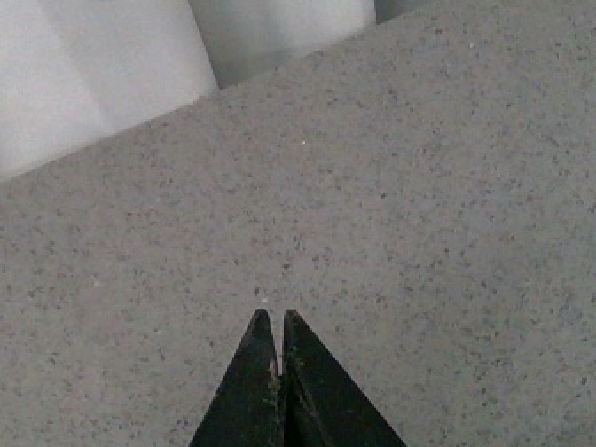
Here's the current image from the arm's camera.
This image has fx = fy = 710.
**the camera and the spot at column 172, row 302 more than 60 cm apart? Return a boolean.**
False

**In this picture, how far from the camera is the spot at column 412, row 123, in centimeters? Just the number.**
38.9

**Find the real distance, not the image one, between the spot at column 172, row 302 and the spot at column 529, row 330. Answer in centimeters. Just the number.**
16.4

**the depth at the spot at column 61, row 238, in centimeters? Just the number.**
38.2

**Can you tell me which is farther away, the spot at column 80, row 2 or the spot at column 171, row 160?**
spot at column 171, row 160

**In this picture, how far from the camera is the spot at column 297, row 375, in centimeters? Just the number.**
8.5

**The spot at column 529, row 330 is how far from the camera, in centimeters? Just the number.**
32.5

